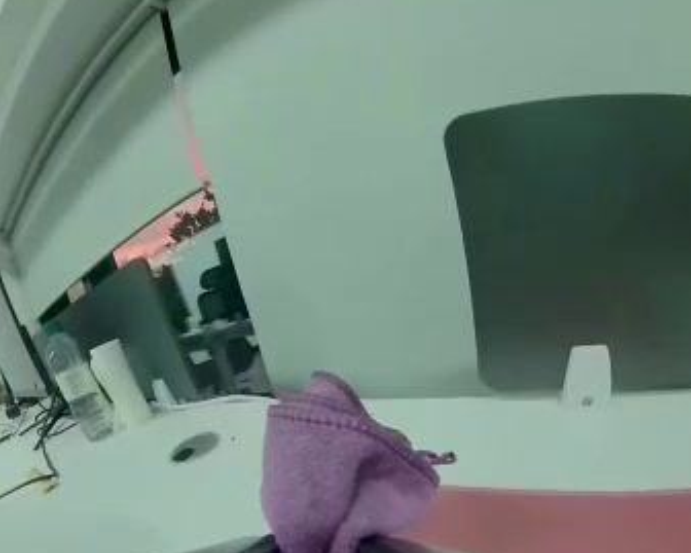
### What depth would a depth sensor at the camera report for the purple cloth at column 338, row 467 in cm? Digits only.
8.3

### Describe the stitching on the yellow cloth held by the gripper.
The cloth is purple, not yellow; it has a stitched seam.

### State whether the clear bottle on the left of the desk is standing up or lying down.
Standing upright.

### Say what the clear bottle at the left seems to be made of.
It seems to be made of transparent plastic.

